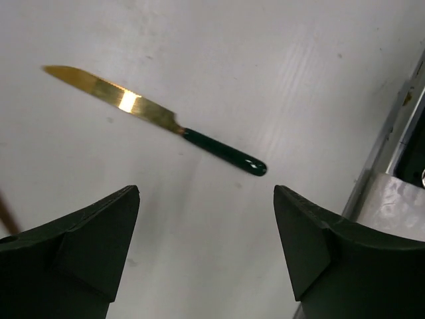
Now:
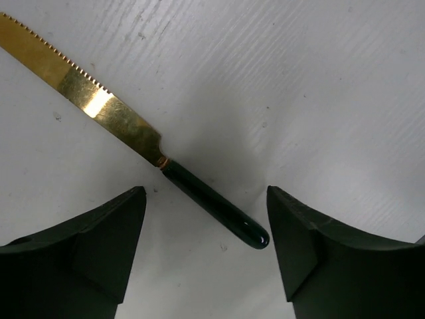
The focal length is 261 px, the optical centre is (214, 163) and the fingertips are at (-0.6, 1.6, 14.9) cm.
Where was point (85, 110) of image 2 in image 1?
[120, 107]
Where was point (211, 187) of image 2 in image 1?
[218, 140]
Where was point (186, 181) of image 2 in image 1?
[200, 139]
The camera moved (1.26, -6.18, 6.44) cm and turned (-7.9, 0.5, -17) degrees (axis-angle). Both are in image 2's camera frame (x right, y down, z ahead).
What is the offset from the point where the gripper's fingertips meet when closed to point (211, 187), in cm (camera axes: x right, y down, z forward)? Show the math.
Match in image 1: (218, 140)
Lens distortion: small
Without the rotation = (218, 140) rotated by (7.9, -0.5, 17) degrees = (228, 106)
Disparity in y = 106 - 187 = -81 px
Pixels from centre = 106 - 163 = -57 px
Depth = (focal length * move down - pixels from centre * move ahead) / disparity = (261 * (-6.18) - (-57) * 6.44) / (-81) = (-1612.98 - (-367.08)) / (-81) = -1245.9 / (-81) = 15.4 cm
Right of the camera = (x - centre x) * depth / focal length = (211 - 214) * 15.4 / 261 = -0.2 cm
Down from the camera = (y - centre y) * depth / focal length = (187 - 163) * 15.4 / 261 = 1.4 cm
Offset = (right, down, depth) - fingertips = (-0.2, 1.4, 15.4) - (-0.6, 1.6, 14.9) = (0.4, -0.2, 0.5) cm
Between the fingers? yes
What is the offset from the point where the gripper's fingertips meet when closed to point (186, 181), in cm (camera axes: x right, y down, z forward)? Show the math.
Match in image 1: (200, 139)
Lens distortion: small
Without the rotation = (200, 139) rotated by (7.9, -0.5, 17) degrees = (211, 99)
Disparity in y = 99 - 181 = -82 px
Pixels from centre = 99 - 163 = -64 px
Depth = (focal length * move down - pixels from centre * move ahead) / disparity = (261 * (-6.18) - (-64) * 6.44) / (-82) = (-1612.98 - (-412.16)) / (-82) = -1200.82 / (-82) = 14.6 cm
Right of the camera = (x - centre x) * depth / focal length = (186 - 214) * 14.6 / 261 = -1.6 cm
Down from the camera = (y - centre y) * depth / focal length = (181 - 163) * 14.6 / 261 = 1.0 cm
Offset = (right, down, depth) - fingertips = (-1.6, 1.0, 14.6) - (-0.6, 1.6, 14.9) = (-1.0, -0.6, -0.3) cm
Between the fingers? yes
